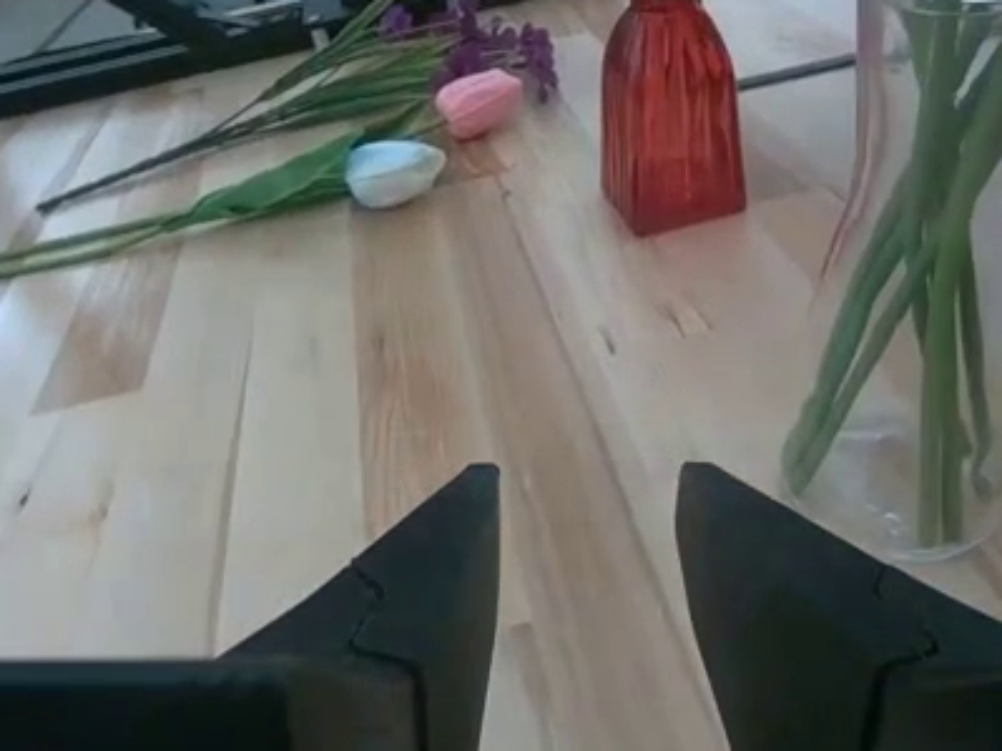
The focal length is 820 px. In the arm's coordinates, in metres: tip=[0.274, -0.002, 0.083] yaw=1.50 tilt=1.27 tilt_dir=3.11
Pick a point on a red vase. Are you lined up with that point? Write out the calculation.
Red vase: at (674, 162)
Spot straight below the gripper: below the image
Offset right in the image ≈ 0.047 m
Offset up in the image ≈ 0.241 m
Image right, in the arm's axes = (cos(yaw), sin(yaw)) = (cos(1.50), sin(1.50)) = (0.071, 0.997)
Image up, in the arm's axes = (-sin(yaw), cos(yaw)) = (-0.997, 0.071)
Move = offset right * image right + offset up * image up = 0.047 * (0.071, 0.997) + 0.241 * (-0.997, 0.071) = (-0.237, 0.064) m
Target = tip + move = (0.274, -0.002) + (-0.237, 0.064) = (0.037, 0.062) m
Distance to move = sqrt((-0.237)^2 + 0.064^2) = 0.245 m
Lined up (within 0.02 m)? 0.245 >= 0.02, so no
